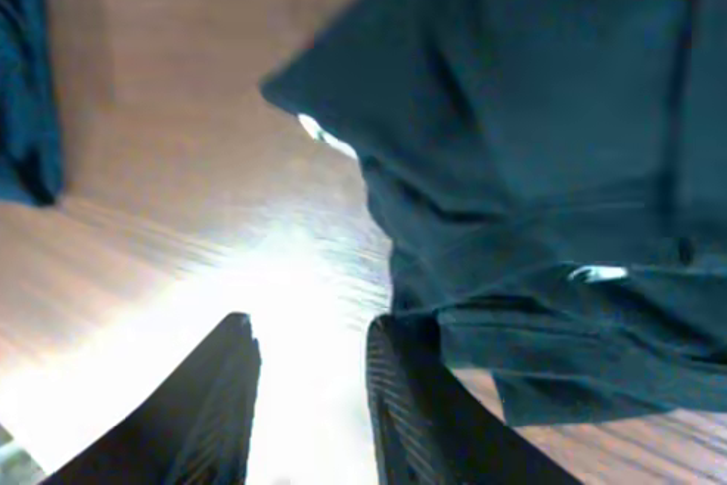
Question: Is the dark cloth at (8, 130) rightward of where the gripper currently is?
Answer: No

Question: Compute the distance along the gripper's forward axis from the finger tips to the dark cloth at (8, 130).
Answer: 0.299 meters along the approach axis.

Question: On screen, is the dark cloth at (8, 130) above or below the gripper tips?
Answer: In the photo, the dark cloth at (8, 130) is above the gripper tips.

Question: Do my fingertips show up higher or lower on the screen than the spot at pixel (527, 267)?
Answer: In the photo, the fingertips appear lower than the spot at pixel (527, 267).

